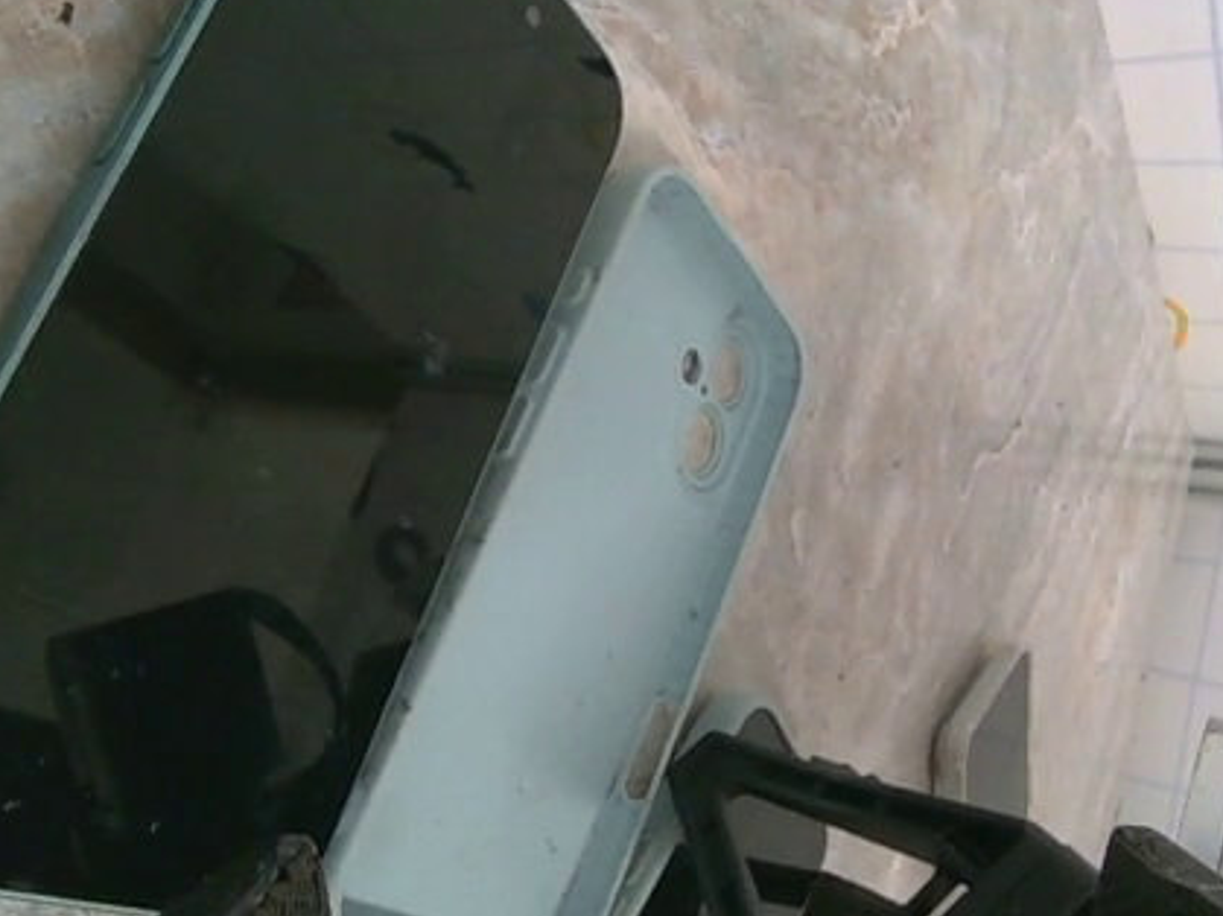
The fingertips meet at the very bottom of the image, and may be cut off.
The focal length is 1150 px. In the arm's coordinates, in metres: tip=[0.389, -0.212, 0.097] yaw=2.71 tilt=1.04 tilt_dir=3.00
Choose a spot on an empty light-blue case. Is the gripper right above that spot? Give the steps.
Empty light-blue case: pixel (567, 628)
Where the gripper would land: (136, 698)
Offset right in the image: about 0.089 m
Offset up in the image: about -0.019 m, ignoring height (the point only appears above the landing spot because of the viewpoint)
Image right, in the arm's axes = (cos(yaw), sin(yaw)) = (cos(2.71), sin(2.71)) = (-0.908, 0.418)
Image up, in the arm's axes = (-sin(yaw), cos(yaw)) = (-0.418, -0.908)
Move = offset right * image right + offset up * image up = 0.089 * (-0.908, 0.418) + (-0.019) * (-0.418, -0.908) = (-0.073, 0.054) m
Goal = tip + move = (0.389, -0.212) + (-0.073, 0.054) = (0.316, -0.158) m
Distance to move = sqrt((-0.073)^2 + 0.054^2) = 0.091 m
Lined up (within 0.02 m)? 0.091 >= 0.02, so no
